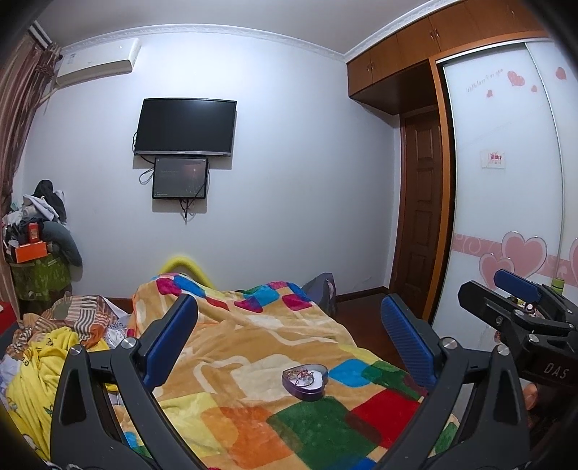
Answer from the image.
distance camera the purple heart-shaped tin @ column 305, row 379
40 cm

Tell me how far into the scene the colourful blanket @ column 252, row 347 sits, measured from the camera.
51 cm

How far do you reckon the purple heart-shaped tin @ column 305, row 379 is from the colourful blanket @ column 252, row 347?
17 cm

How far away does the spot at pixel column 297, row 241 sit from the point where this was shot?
182 cm

